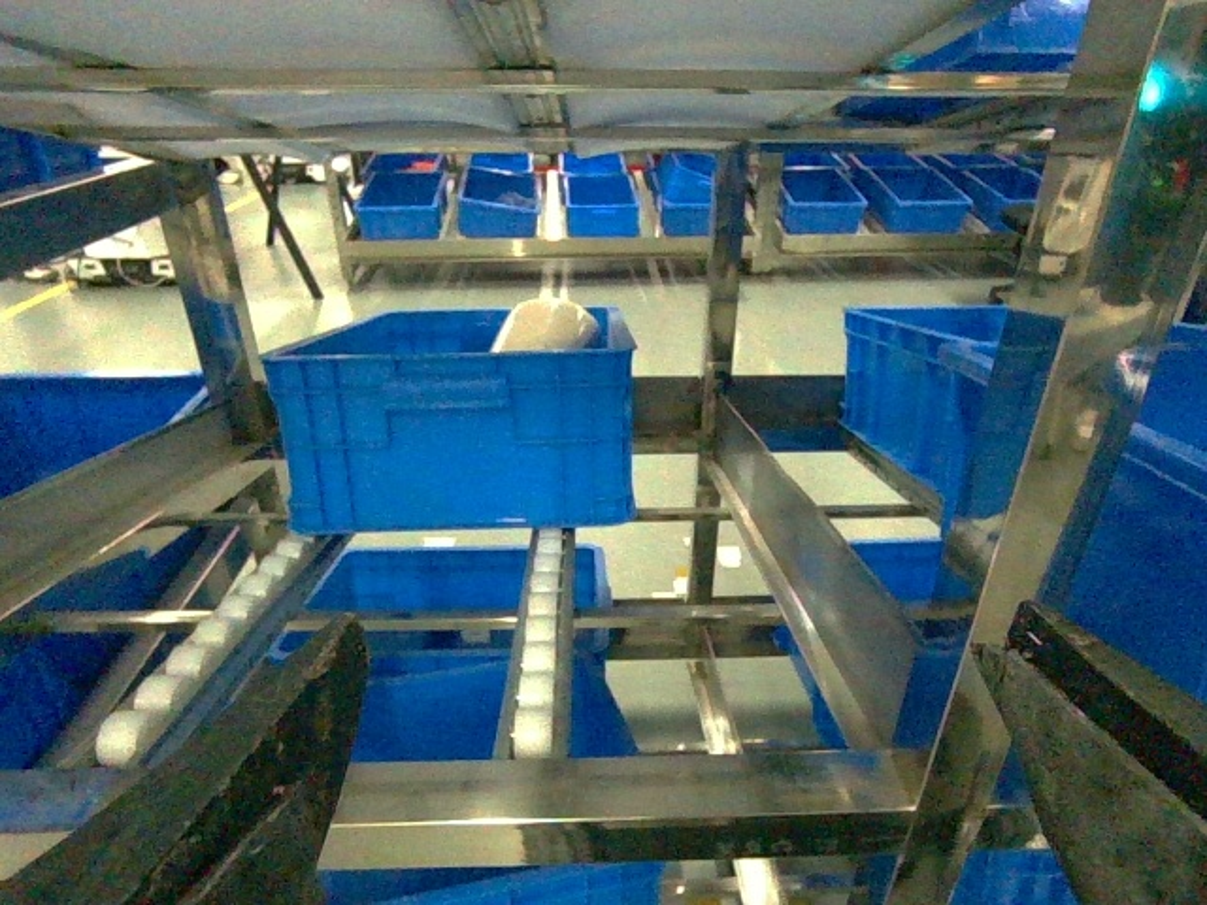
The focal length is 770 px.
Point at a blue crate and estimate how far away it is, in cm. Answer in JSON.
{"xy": [412, 428], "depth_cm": 65.3}
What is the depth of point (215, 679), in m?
0.52
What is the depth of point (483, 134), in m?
0.66
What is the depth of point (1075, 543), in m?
0.31
